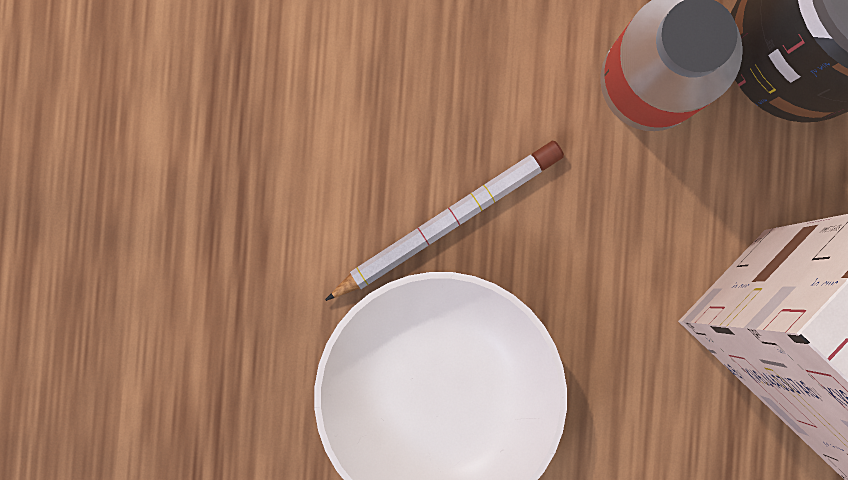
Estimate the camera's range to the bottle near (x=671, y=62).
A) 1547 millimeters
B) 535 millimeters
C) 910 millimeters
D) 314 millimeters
B) 535 millimeters
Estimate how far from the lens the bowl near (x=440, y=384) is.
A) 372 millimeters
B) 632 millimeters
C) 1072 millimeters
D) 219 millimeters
B) 632 millimeters
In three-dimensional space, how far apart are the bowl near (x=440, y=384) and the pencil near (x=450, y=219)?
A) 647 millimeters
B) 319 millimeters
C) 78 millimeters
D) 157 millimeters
C) 78 millimeters
